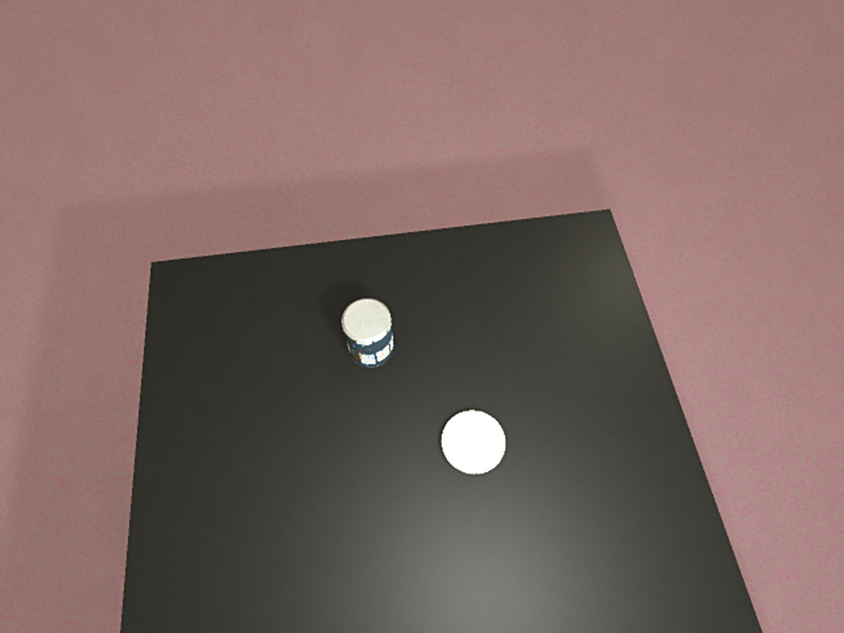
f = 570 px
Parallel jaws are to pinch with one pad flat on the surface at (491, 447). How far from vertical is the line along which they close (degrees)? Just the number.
0
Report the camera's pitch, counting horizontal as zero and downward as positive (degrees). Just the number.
63
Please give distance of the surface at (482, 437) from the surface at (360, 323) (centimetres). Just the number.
26
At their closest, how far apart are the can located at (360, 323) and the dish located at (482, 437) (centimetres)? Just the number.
14
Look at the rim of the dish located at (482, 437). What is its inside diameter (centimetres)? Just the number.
9
